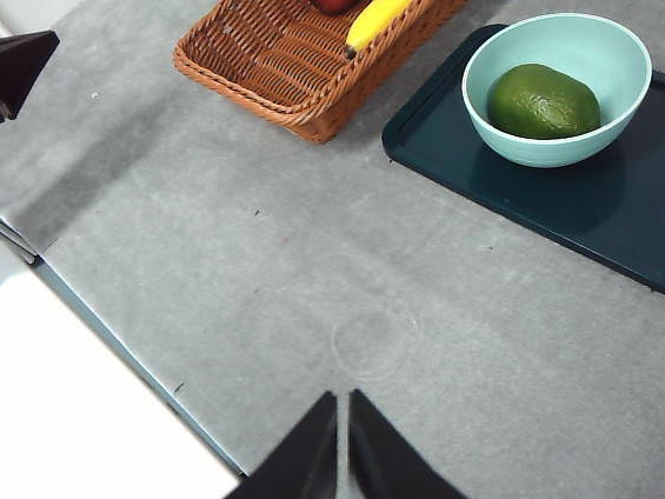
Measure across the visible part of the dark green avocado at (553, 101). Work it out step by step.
Real size ≈ 7.3 cm
Opposite edges: (487, 101), (597, 101)
Size in the image = 597 − 487 = 110 px
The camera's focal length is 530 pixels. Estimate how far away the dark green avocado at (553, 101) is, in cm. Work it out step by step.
Depth = focal length × real size / size in the image = 530 × 7.3 / 110 = 35.2 cm
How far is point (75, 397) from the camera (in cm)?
42.2
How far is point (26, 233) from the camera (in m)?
0.54
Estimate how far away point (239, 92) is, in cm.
44.5
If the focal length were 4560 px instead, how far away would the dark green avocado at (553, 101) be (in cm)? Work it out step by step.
Depth = focal length × real size / size in the image = 4560 × 7.3 / 110 = 302.6 cm
